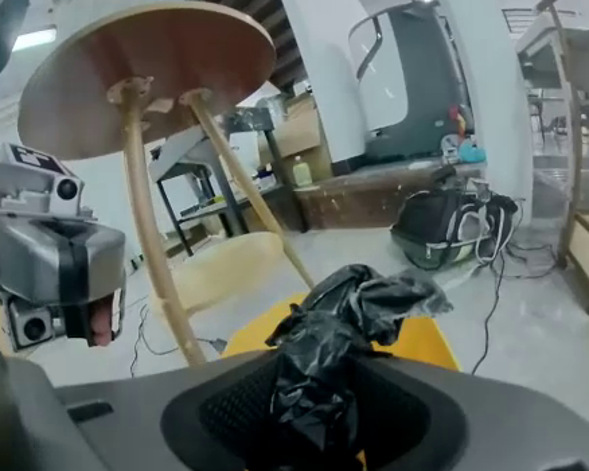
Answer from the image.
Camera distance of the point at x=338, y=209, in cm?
118.4 centimetres.

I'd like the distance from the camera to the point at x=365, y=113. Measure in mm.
1321 millimetres.

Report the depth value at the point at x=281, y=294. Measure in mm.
828 millimetres.

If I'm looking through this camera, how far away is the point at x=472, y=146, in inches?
25.9 inches.

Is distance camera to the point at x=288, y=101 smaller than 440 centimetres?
Yep.

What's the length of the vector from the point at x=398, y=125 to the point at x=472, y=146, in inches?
22.4 inches.

